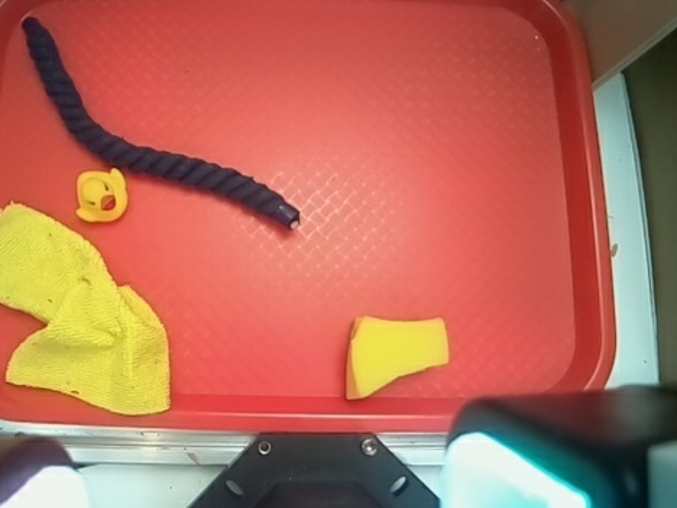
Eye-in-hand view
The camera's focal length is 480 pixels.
vertically in the picture, does the duck go down or up to reach the red textured plastic tray seen at [410, 96]?
=> up
State whether the duck lies to the right or left of the red textured plastic tray seen at [410, 96] as seen in the image.
=> left
Is the duck less broad than 5.2 cm? (Y/N)
=> Y
